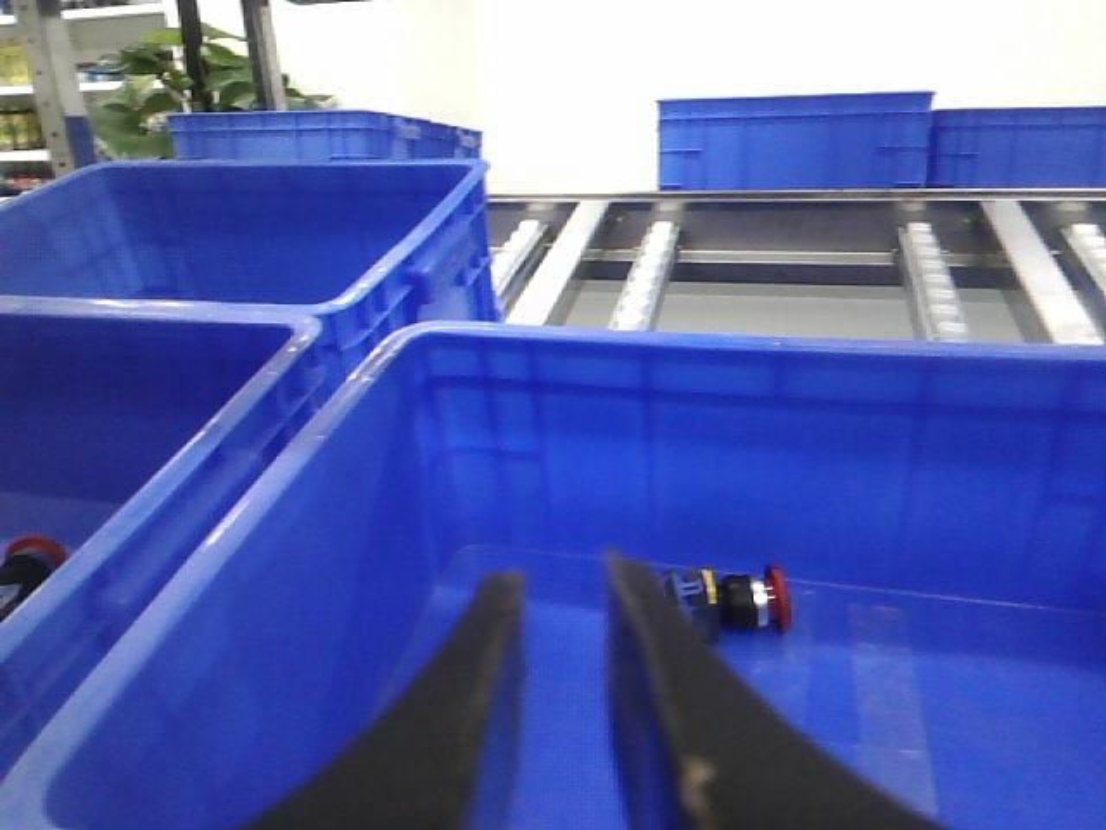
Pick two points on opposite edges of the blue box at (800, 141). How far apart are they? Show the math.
Physical size ≈ 42.5 cm
Endpoints: (661, 145), (929, 139)
Apparent size = √((929 - 661)² + (145 - 139)²) = 268 px
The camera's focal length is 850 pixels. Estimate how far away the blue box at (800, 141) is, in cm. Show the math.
Distance from the camera = focal length × physical size / apparent size = 850 × 42.5 / 268 = 134.8 cm
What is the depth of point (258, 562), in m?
0.347
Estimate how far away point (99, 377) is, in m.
0.564
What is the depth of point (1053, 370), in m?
0.410
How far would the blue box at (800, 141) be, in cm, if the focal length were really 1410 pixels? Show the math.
Distance from the camera = focal length × physical size / apparent size = 1410 × 42.5 / 268 = 223.6 cm
